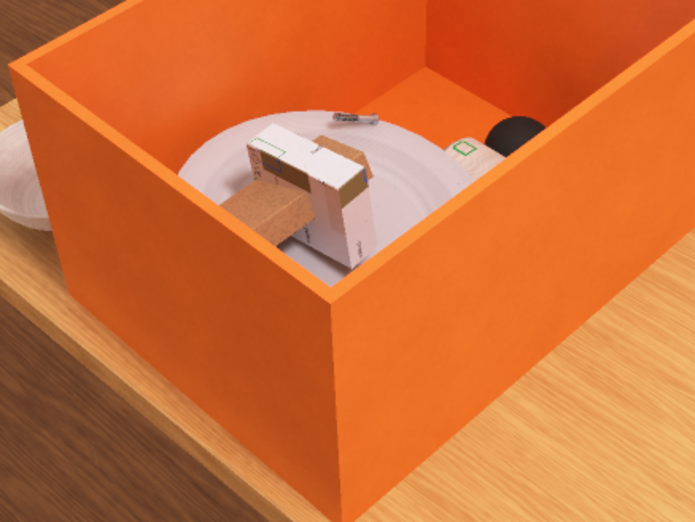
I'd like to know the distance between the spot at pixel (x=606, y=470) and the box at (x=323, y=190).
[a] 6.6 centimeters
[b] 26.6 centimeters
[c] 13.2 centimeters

[b]

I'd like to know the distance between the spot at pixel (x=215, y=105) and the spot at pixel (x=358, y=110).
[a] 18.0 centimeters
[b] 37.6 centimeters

[a]

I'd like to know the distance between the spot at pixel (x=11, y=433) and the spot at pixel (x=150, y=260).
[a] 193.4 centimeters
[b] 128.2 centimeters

[b]

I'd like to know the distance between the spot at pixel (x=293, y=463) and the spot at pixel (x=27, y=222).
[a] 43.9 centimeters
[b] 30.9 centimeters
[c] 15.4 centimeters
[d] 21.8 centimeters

[b]

